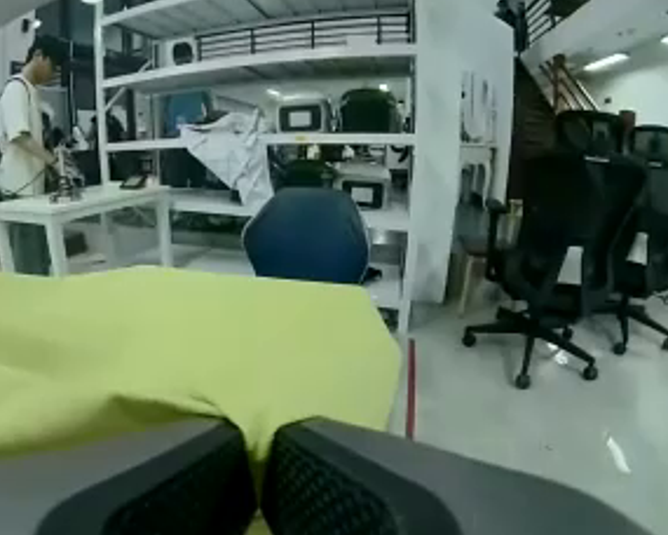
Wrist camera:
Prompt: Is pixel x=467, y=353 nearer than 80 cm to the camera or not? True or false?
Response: false

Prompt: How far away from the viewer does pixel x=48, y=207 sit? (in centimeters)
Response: ~114 cm

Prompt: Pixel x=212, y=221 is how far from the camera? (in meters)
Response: ~2.76 m

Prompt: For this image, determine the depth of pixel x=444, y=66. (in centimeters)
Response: ~182 cm

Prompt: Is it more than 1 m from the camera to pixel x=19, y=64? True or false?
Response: true

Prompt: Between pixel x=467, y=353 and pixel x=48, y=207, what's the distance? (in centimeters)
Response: ~205 cm

